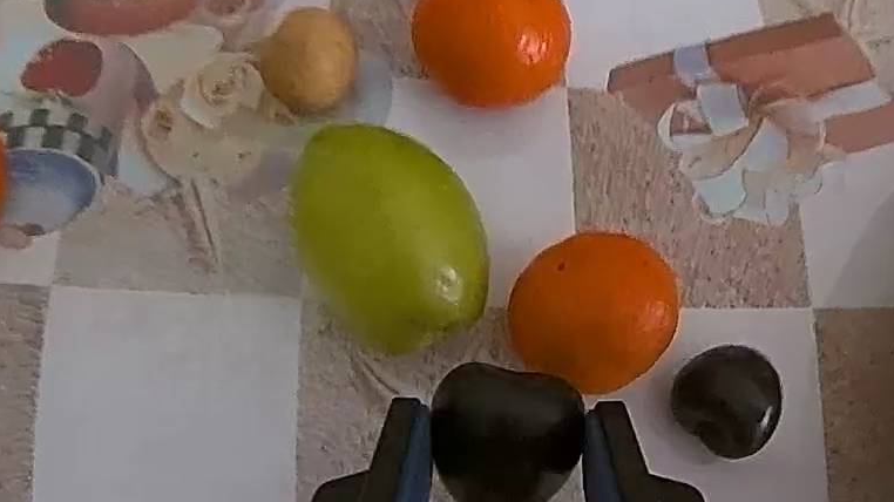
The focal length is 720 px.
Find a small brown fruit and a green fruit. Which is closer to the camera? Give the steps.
Small brown fruit: pixel (306, 62), depth ≈ 16.2 cm
Green fruit: pixel (391, 237), depth ≈ 13.7 cm
Compare the depths: 13.7 < 16.2
Closer to the camera: green fruit
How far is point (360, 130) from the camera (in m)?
0.15
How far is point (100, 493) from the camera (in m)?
0.14
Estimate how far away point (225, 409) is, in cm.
15.3
